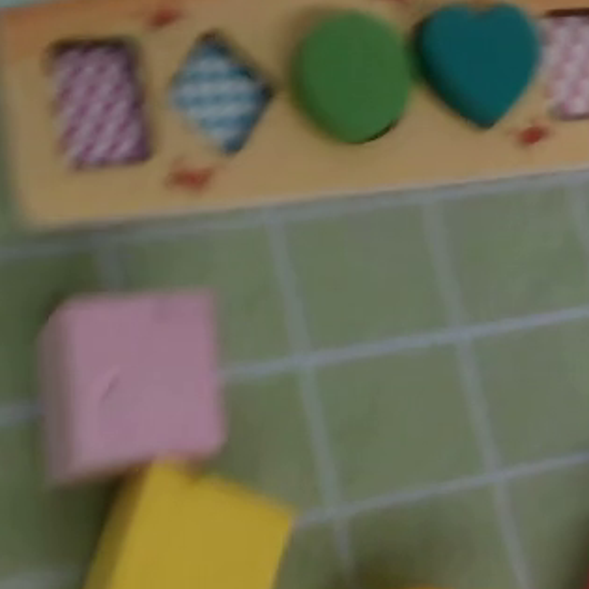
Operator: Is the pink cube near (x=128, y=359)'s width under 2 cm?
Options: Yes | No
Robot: No
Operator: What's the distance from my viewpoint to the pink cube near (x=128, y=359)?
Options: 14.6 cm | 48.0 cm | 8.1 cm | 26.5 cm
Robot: 26.5 cm
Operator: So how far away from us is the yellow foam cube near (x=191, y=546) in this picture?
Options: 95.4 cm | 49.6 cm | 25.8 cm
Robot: 25.8 cm
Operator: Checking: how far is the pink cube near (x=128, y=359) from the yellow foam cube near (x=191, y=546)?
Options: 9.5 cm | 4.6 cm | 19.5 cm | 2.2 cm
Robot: 4.6 cm
